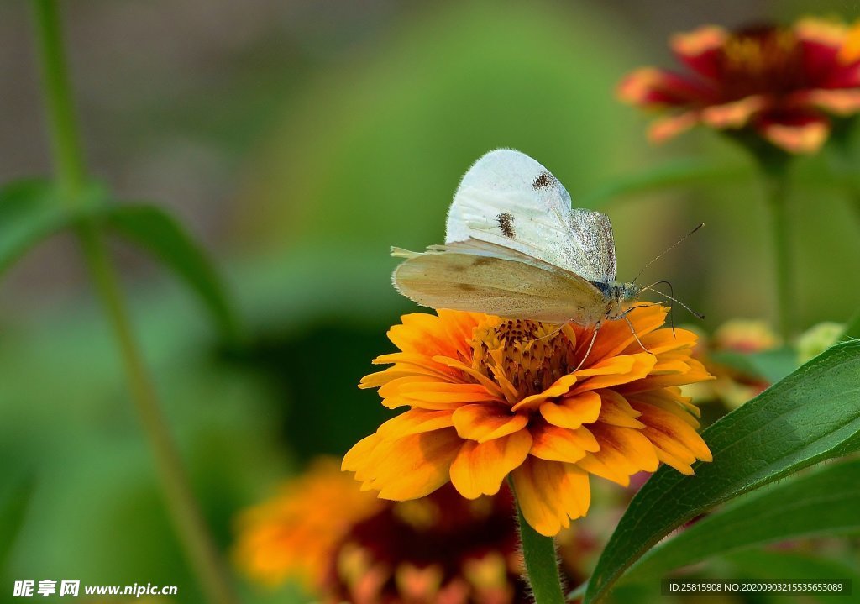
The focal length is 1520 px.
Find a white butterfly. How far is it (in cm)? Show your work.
Location: (518, 250)
Opposite edges: (393, 249), (641, 288)
Size in the image = √((641 − 393)² + (288 − 249)²) = 251 px
Physical size ≈ 3.2 cm
Distance = focal length × physical size / size in the image = 1520 × 3.2 / 251 = 19.4 cm
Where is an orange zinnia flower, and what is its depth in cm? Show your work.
Location: (529, 409)
Opposite edges: (346, 455), (710, 378)
Size in the image = √((710 − 346)² + (455 − 378)²) = 372 px
Physical size ≈ 4.2 cm
Distance = focal length × physical size / size in the image = 1520 × 4.2 / 372 = 17.2 cm
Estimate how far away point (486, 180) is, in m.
0.20
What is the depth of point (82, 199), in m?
0.27
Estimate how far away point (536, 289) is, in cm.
19.4
